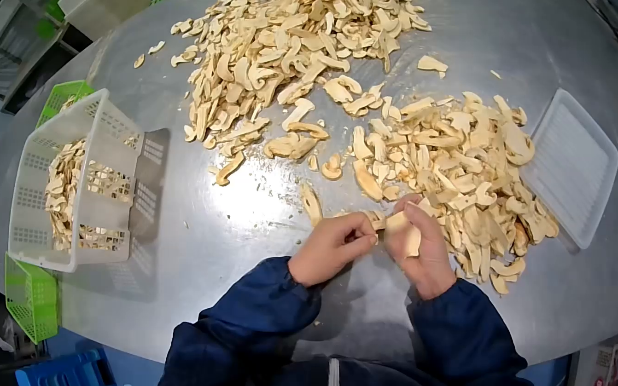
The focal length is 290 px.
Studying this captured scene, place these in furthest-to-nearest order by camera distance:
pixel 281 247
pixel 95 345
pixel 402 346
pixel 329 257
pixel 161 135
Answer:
pixel 95 345 → pixel 161 135 → pixel 281 247 → pixel 402 346 → pixel 329 257

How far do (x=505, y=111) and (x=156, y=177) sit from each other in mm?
700

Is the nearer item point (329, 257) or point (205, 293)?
point (329, 257)

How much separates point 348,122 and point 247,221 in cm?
24.1

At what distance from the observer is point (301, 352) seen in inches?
15.48

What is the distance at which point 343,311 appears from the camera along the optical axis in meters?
0.40

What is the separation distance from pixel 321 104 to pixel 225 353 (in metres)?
0.42

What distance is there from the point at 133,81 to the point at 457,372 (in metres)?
0.96

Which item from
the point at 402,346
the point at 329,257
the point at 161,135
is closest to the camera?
the point at 329,257

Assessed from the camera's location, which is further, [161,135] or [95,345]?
[95,345]

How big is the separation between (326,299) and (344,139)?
0.26 metres

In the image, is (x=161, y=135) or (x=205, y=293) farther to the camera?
(x=161, y=135)

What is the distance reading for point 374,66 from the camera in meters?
0.49

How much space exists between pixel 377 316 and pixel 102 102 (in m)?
0.62

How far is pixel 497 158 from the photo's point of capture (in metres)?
0.38

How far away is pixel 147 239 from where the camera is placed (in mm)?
513

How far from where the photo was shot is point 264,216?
0.47 metres

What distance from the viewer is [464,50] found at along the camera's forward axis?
1.543 feet

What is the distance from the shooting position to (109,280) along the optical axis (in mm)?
511

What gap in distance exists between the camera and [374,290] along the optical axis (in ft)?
1.31

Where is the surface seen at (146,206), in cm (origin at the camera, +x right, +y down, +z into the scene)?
(-34.1, 1.9, 52.8)

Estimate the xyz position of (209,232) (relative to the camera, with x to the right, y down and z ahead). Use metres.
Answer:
(-0.178, 0.068, 0.482)

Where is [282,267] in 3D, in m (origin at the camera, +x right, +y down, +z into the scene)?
(-0.033, 0.091, 0.342)
